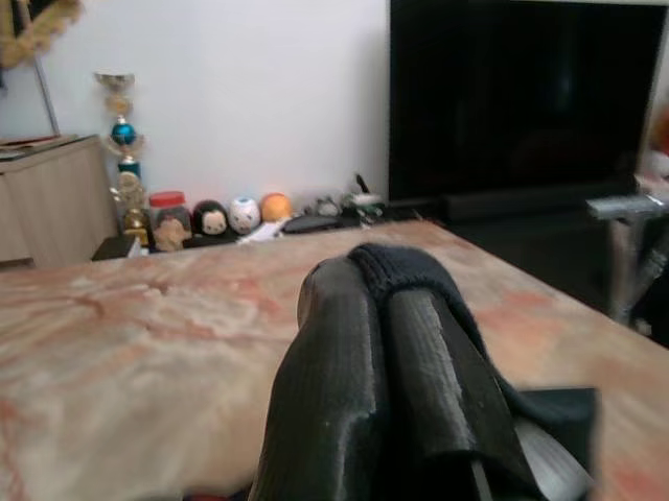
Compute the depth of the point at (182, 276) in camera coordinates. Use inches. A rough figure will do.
23 inches
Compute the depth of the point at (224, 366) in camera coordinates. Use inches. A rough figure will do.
15 inches
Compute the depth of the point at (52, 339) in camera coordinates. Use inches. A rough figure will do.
17 inches
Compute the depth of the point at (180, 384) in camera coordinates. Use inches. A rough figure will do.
14 inches
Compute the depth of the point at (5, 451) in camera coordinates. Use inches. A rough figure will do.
12 inches
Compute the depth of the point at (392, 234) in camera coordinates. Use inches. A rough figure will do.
30 inches
